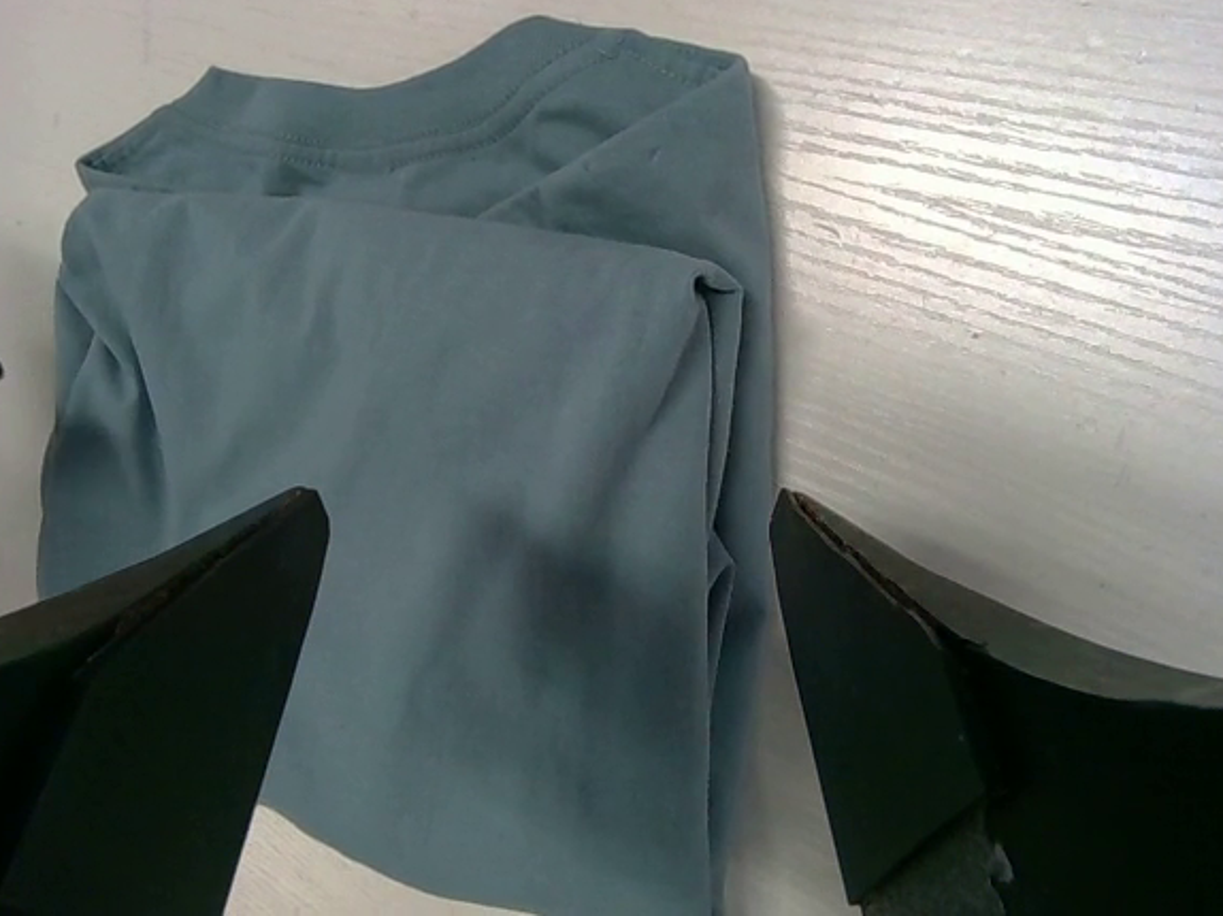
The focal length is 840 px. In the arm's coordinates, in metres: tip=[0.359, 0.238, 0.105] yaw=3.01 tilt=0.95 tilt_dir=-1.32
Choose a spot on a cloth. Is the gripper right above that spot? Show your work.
Cloth: at (433, 531)
Spot straight below the gripper: (655, 484)
Offset right in the picture ≈ -0.061 m
Offset up in the picture ≈ -0.015 m
Picture right, in the arm's axes = (cos(yaw), sin(yaw)) = (cos(3.01), sin(3.01)) = (-0.991, 0.131)
Picture up, in the arm's axes = (-sin(yaw), cos(yaw)) = (-0.131, -0.991)
Move = offset right × picture right + offset up × picture up = -0.061 × (-0.991, 0.131) + (-0.015) × (-0.131, -0.991) = (0.062, 0.007) m
Goal = tip + move = (0.359, 0.238) + (0.062, 0.007) = (0.421, 0.245) m
Distance to move = √(0.062² + 0.007²) = 0.062 m
Lined up (within 0.02 m)? 0.062 ≥ 0.02, so no
